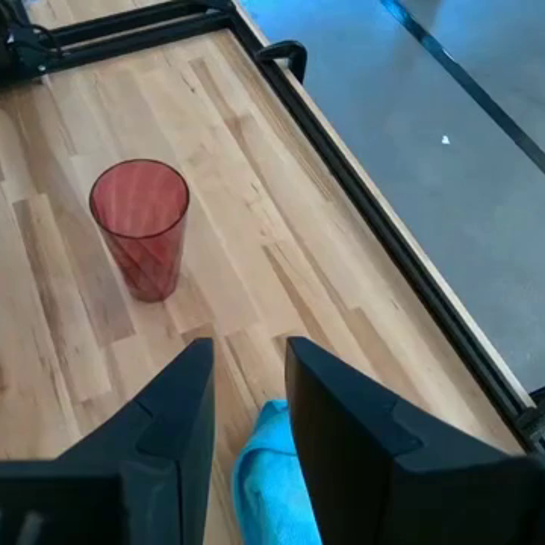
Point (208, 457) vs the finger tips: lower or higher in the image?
lower

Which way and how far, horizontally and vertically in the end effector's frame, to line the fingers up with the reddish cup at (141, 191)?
left 7.7 cm / down 3.8 cm

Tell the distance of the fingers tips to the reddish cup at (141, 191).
roughly 39.5 cm

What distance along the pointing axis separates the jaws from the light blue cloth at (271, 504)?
roughly 23.3 cm

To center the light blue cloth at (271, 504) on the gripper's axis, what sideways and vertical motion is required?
right 4.3 cm / down 28.1 cm

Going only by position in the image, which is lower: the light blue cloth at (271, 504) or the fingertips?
the light blue cloth at (271, 504)

